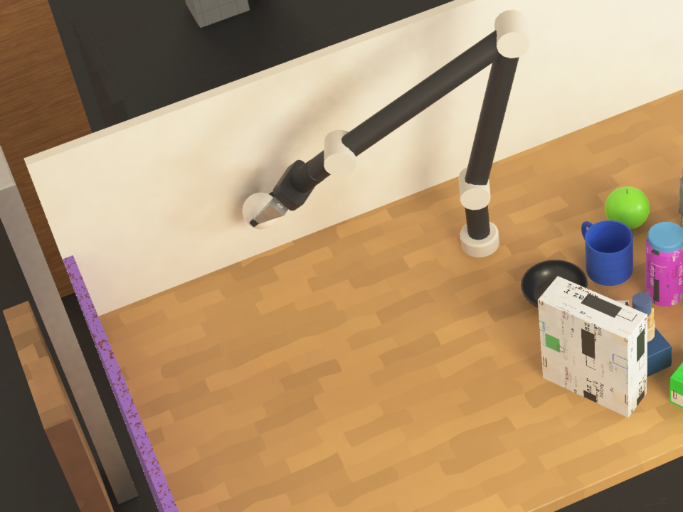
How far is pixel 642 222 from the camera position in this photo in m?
2.85

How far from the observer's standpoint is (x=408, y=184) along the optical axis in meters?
3.00

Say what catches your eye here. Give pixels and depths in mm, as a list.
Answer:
- cylinder (642, 302): 2569 mm
- mug (608, 252): 2838 mm

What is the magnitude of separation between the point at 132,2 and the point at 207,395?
2601mm

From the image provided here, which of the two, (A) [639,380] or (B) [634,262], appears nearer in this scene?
(A) [639,380]

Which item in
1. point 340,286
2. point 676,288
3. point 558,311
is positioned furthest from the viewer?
point 340,286

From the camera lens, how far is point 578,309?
2.49 metres

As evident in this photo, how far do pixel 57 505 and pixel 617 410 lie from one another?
1624mm

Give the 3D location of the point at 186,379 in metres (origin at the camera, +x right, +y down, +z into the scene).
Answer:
(-0.274, 0.219, 2.770)

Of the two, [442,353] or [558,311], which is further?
[442,353]

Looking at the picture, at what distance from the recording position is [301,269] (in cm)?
291.8

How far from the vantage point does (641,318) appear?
2463 millimetres

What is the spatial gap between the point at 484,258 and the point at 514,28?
51.9cm

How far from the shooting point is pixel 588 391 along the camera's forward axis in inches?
102.51

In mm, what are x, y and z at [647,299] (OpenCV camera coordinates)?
(504, 72, 2571)

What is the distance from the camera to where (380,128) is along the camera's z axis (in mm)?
2600

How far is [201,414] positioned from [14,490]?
3.978 feet

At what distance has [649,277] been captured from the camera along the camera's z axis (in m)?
2.70
